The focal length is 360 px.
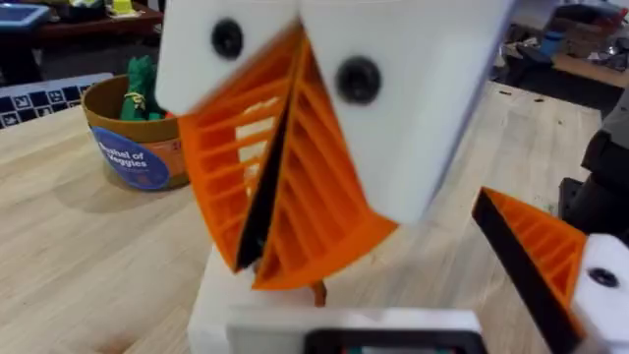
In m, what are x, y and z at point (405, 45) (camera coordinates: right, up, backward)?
(0.023, 0.033, -0.088)

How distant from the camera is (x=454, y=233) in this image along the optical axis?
421 mm

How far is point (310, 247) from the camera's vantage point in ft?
0.418

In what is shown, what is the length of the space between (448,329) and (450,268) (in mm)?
322

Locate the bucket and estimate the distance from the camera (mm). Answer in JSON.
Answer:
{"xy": [133, 143], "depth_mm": 372}

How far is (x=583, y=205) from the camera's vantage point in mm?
421

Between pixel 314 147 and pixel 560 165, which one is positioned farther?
pixel 560 165

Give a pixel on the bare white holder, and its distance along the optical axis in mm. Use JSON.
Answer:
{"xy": [295, 320], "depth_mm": 87}

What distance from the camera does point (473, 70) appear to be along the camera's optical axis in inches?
3.35

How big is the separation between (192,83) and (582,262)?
6.52 inches

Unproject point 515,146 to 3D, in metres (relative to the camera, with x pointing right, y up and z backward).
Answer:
(0.350, 0.060, -0.615)

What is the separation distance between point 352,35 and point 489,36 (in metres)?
0.033

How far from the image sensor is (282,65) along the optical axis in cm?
11.8

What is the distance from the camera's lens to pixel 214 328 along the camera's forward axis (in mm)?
97

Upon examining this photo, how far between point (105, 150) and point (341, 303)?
0.974 feet

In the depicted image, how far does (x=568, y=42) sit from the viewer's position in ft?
5.232

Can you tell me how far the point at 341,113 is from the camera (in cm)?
10.0

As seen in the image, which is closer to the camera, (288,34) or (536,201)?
(288,34)
